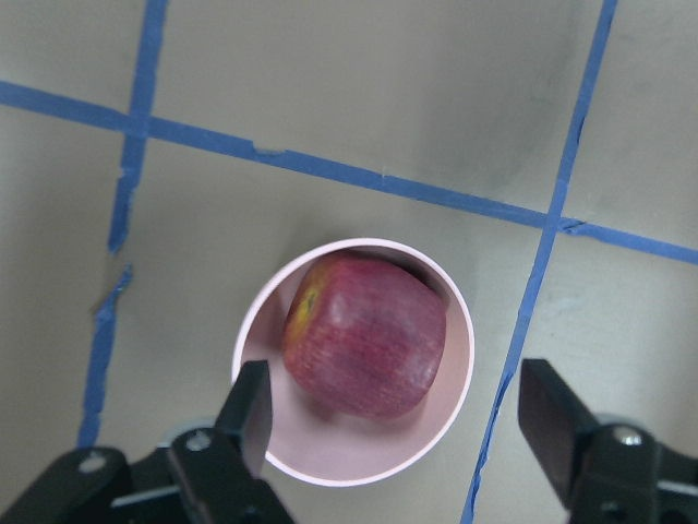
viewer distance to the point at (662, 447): 10.2 centimeters
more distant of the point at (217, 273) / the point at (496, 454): the point at (496, 454)
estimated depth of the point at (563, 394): 12.6 centimeters
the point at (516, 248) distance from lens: 31.8 centimeters
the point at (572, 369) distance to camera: 34.9 centimeters
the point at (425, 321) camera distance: 24.7 centimeters
